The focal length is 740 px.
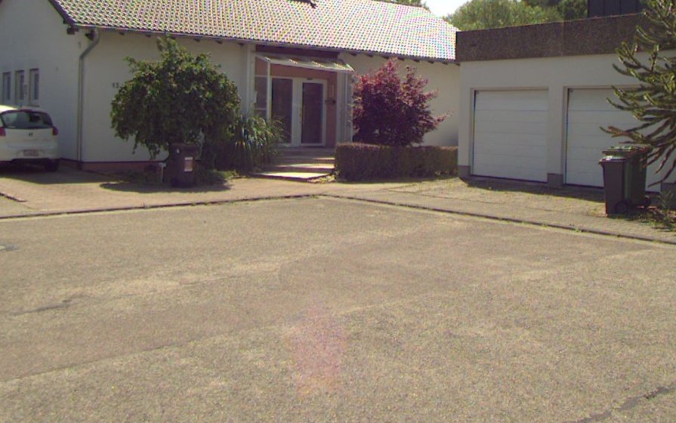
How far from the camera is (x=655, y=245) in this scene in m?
9.78

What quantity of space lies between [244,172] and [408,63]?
9080mm

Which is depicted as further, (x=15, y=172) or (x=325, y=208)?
(x=15, y=172)

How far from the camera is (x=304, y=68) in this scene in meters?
22.9

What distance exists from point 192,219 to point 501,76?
908 centimetres

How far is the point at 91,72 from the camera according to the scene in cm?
1876

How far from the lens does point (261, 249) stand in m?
9.15

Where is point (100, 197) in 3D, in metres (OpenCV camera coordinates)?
(-4.50, -0.27, 14.20)

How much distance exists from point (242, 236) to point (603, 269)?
4.56 metres

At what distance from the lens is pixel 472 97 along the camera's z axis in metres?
18.5

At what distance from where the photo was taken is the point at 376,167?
2002 centimetres

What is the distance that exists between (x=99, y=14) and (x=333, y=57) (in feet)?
24.6

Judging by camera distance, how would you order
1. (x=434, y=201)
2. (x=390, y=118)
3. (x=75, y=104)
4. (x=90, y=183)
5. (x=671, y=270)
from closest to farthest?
1. (x=671, y=270)
2. (x=434, y=201)
3. (x=90, y=183)
4. (x=75, y=104)
5. (x=390, y=118)

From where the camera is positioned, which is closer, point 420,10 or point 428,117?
point 428,117

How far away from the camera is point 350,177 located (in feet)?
63.5

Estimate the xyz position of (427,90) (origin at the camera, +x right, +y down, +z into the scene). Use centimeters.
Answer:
(322, -420, 2644)

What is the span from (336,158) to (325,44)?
479 centimetres

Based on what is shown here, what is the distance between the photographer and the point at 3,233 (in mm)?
9884

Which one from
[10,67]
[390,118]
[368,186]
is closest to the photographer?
[368,186]

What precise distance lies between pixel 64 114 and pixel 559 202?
13.0 m

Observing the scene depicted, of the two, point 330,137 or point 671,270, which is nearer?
point 671,270

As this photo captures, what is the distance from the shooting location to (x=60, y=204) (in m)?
13.1

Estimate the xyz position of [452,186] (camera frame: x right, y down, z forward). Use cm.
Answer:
(254, -53, 1662)
